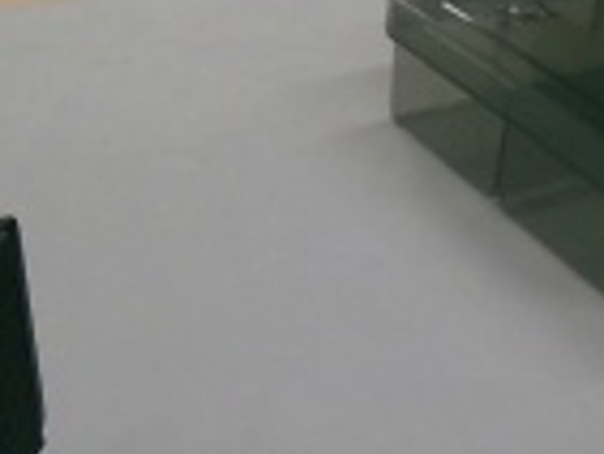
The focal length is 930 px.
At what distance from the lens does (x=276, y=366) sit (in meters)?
0.232

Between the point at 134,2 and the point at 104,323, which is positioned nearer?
the point at 104,323

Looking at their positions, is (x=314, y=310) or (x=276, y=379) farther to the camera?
(x=314, y=310)

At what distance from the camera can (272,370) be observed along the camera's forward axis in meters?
0.231

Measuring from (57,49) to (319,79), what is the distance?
10.3cm

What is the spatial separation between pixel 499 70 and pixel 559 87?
0.020 metres

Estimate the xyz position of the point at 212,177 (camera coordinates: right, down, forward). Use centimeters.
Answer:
(-2.8, -1.6, 30.1)

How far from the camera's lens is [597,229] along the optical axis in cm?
24.9

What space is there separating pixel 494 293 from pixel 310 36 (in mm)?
176

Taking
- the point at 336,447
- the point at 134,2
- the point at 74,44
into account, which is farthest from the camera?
the point at 134,2

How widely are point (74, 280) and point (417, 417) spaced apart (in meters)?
0.102

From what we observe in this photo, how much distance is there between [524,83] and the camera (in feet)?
0.864

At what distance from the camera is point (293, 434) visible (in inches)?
8.43

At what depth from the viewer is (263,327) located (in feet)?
0.802

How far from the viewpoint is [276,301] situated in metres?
0.252

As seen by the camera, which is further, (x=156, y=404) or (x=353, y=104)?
(x=353, y=104)

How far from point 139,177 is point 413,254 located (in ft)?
0.302

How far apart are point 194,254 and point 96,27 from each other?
6.40 inches

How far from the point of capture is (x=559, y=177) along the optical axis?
25.8 centimetres

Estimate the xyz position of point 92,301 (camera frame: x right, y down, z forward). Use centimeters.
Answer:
(-5.4, 2.0, 25.1)

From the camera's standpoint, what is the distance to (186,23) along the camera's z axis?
0.400 meters

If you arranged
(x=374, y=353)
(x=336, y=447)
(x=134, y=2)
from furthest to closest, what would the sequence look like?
1. (x=134, y=2)
2. (x=374, y=353)
3. (x=336, y=447)

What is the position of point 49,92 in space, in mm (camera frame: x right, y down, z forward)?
(-90, -49, 346)
